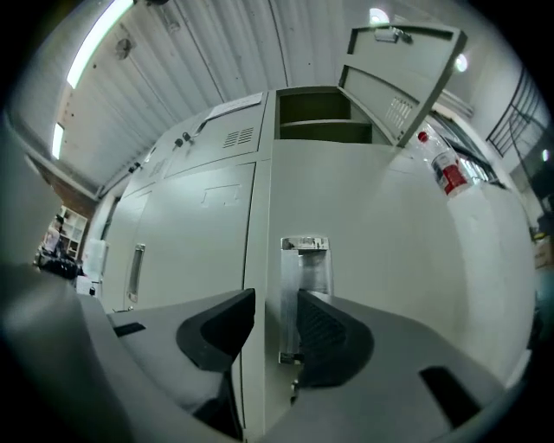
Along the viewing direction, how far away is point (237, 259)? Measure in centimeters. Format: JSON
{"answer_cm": 15.0}
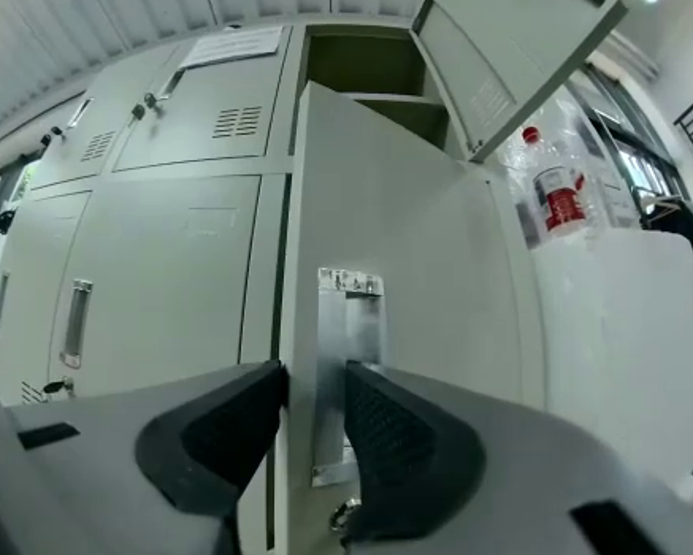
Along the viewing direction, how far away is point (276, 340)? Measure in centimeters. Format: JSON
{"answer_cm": 22.1}
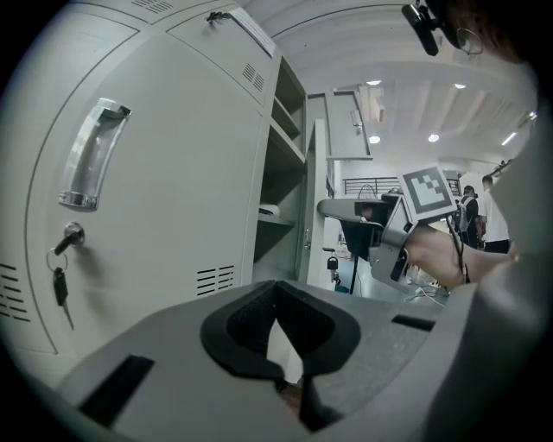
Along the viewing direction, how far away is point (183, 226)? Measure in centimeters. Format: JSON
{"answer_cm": 14.2}
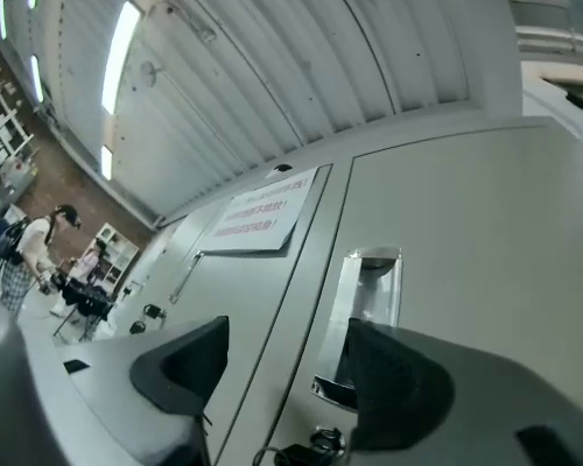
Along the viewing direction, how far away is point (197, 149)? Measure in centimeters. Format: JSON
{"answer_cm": 180.5}
